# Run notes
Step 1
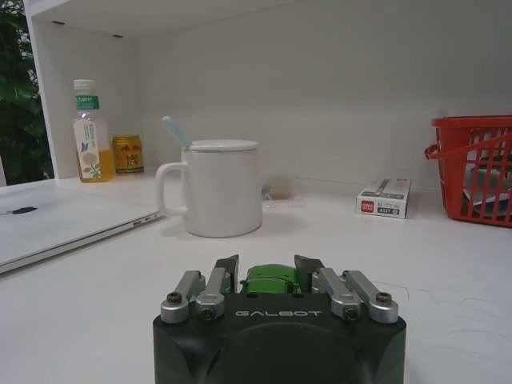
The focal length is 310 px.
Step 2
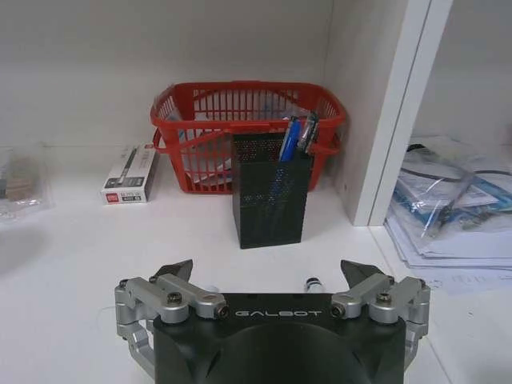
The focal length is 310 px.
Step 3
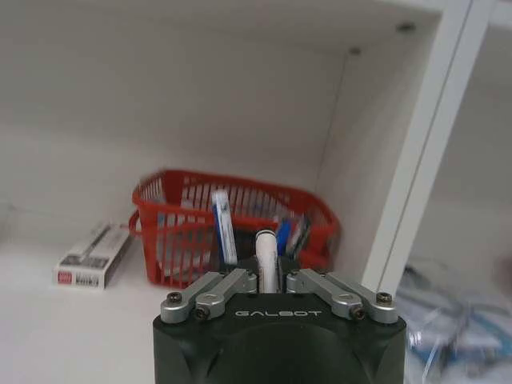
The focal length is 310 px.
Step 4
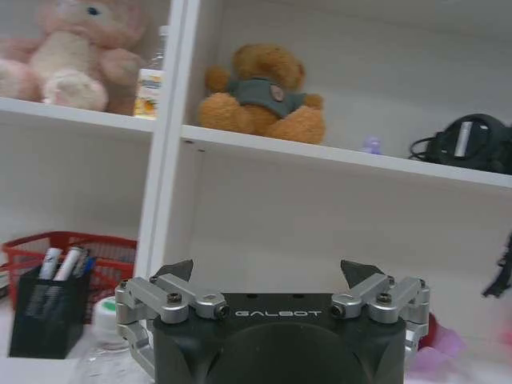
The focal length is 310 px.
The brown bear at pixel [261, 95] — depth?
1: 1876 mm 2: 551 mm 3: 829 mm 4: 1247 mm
2
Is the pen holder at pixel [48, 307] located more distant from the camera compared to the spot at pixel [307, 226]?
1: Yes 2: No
2
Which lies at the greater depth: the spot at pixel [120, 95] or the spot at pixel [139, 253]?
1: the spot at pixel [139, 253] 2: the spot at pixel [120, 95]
2
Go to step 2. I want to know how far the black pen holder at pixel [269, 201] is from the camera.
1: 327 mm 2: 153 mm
1
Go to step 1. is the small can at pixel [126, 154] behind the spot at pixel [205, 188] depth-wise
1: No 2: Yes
2
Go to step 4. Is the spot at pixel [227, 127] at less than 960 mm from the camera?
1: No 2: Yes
2
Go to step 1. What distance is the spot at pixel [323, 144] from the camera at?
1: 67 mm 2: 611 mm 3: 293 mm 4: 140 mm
2
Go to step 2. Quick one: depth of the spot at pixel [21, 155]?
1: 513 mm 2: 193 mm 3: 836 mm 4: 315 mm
1
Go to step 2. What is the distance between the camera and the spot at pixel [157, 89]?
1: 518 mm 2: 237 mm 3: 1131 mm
1
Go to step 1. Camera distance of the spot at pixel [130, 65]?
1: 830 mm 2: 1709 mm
1
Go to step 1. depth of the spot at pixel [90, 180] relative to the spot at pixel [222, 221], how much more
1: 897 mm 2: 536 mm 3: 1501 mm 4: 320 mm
4
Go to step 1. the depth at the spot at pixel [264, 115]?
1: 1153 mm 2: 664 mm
2
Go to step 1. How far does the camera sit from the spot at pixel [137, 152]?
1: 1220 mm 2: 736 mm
2
